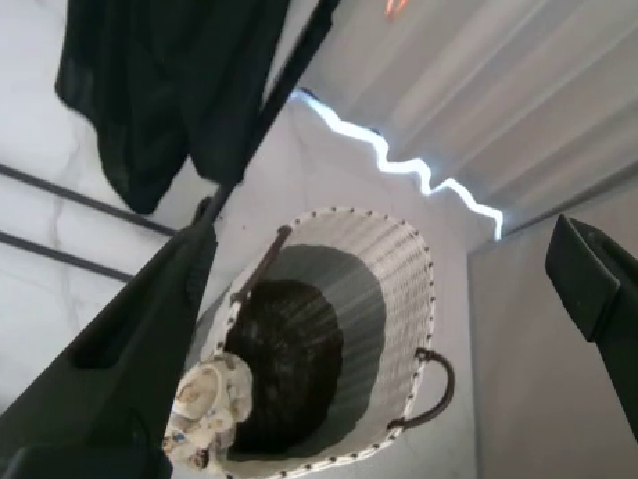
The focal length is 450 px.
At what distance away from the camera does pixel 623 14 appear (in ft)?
3.199

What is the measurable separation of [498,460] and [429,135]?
3.205 ft

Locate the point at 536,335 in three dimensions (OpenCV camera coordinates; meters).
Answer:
(0.609, 0.268, 1.221)

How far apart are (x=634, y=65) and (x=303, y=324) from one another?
3.417 feet

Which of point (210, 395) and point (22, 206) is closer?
point (210, 395)

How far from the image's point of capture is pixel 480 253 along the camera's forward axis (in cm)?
152.7

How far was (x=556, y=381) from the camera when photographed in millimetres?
1108

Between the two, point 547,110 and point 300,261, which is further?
point 547,110

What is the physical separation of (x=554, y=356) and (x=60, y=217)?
1233 mm

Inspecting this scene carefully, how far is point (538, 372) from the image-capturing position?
1.160 metres

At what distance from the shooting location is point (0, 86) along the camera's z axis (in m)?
1.063

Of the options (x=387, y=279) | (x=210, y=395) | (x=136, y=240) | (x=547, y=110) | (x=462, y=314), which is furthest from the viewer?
(x=462, y=314)

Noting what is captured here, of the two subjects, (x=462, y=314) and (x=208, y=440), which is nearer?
(x=208, y=440)

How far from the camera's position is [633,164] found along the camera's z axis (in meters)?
1.314

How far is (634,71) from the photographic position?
1083 mm

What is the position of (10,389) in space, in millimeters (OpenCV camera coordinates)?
(-552, 269, 838)

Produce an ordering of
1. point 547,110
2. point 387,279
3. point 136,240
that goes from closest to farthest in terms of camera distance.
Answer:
point 387,279 < point 136,240 < point 547,110

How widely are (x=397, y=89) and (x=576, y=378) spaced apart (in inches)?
36.65

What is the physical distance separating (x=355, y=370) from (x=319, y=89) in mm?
903

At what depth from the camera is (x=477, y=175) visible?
1.563m

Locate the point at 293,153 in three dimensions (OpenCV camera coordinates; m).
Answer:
(-0.074, -0.259, 1.371)

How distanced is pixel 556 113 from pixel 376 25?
1.881 ft

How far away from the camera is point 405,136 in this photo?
57.89 inches
